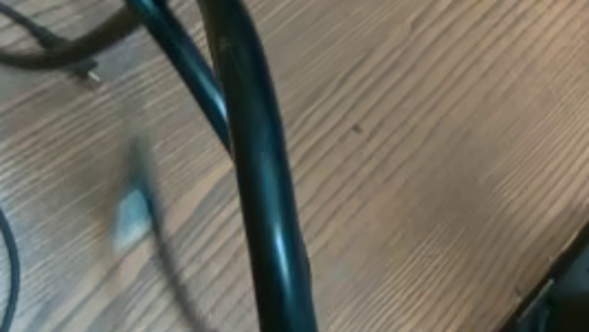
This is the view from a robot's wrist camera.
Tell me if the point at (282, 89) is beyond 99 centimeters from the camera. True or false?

False.

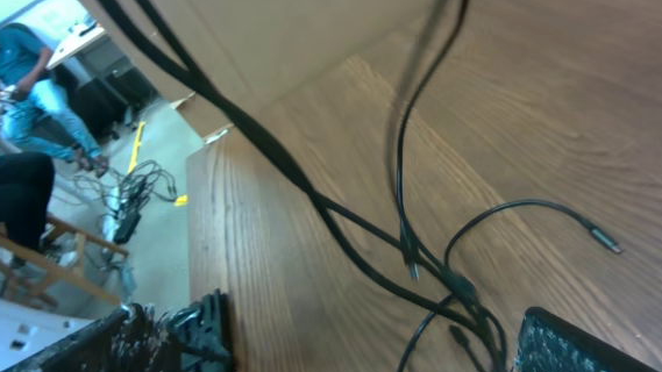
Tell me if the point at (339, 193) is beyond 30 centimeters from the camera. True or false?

True.

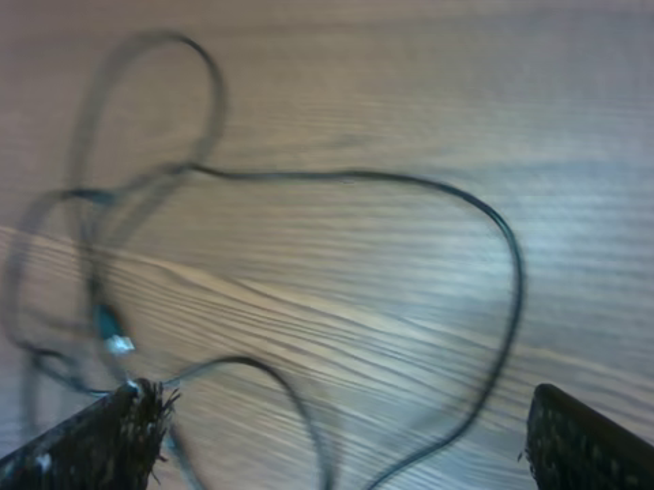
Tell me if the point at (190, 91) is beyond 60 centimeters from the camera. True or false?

False.

